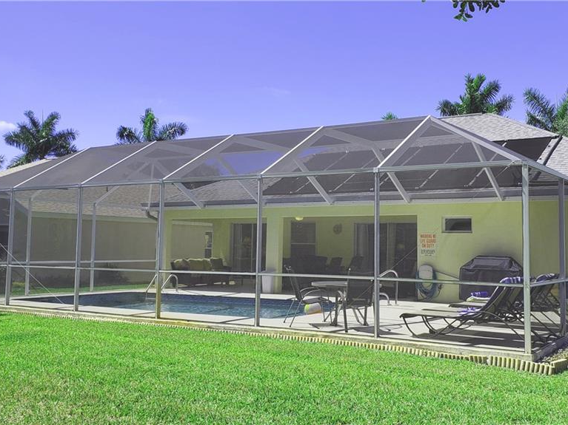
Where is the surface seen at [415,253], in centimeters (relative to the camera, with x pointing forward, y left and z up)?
(1177, -275, -85)

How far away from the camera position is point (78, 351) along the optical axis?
23.1 ft

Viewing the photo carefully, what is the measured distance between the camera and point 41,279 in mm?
12435

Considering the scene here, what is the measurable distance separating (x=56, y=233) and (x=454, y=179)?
9.23 metres

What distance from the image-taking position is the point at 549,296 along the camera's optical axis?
776 centimetres

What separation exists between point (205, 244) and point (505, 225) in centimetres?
702

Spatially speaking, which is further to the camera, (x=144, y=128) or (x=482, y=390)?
(x=144, y=128)

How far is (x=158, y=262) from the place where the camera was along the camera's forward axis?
31.1 feet

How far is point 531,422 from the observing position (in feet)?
14.3

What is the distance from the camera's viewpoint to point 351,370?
6.06 m

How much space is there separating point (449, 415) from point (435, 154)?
4.89 metres

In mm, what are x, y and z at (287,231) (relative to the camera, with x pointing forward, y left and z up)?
(12430, -85, -420)

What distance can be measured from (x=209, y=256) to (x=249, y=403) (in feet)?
30.1

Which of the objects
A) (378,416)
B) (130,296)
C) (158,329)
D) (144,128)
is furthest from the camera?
(144,128)

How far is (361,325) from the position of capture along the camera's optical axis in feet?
29.0

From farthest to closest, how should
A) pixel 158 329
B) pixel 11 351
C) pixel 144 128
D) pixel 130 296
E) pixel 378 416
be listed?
pixel 144 128 → pixel 130 296 → pixel 158 329 → pixel 11 351 → pixel 378 416

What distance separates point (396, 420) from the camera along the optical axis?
4.40 meters

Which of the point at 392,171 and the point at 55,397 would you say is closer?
the point at 55,397

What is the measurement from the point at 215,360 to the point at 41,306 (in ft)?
20.6

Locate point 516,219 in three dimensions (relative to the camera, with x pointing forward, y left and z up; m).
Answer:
(11.76, -4.89, -0.16)

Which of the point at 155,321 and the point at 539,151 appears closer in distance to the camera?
the point at 155,321

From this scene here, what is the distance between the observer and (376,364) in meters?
6.38

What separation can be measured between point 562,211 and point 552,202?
4.03 ft
